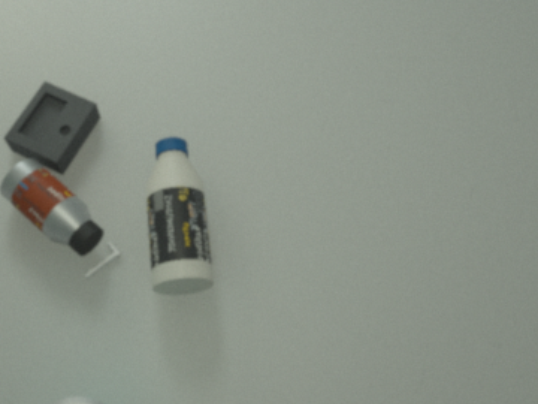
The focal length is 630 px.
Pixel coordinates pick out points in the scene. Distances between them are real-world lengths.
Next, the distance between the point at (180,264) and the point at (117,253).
7.8 cm
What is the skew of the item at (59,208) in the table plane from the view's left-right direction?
39 deg
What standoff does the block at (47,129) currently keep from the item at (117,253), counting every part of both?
8.5 cm
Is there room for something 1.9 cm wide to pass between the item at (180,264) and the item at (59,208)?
Yes
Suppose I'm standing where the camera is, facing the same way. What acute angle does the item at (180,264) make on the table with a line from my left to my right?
82 deg
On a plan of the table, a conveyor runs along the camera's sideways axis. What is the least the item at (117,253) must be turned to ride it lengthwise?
42 deg
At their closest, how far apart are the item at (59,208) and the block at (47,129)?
0.6 cm
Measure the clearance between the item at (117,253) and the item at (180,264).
3.2 cm
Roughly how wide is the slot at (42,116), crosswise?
2.6 cm
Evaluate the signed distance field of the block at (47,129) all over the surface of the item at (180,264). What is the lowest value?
7.2 cm
